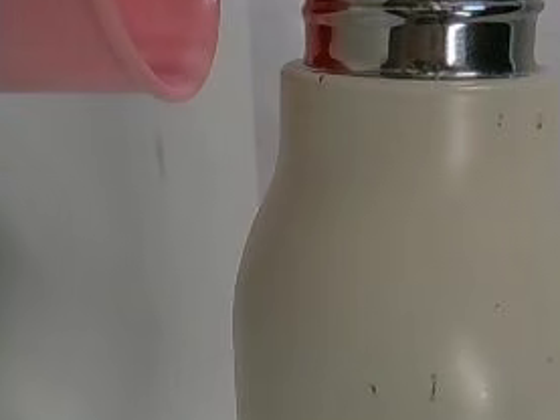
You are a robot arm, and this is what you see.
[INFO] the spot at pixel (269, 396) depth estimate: 5.7 inches
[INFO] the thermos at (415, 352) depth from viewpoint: 5.1 inches
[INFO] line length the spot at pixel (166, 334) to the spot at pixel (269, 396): 8.8 inches
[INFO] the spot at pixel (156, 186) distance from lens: 14.6 inches
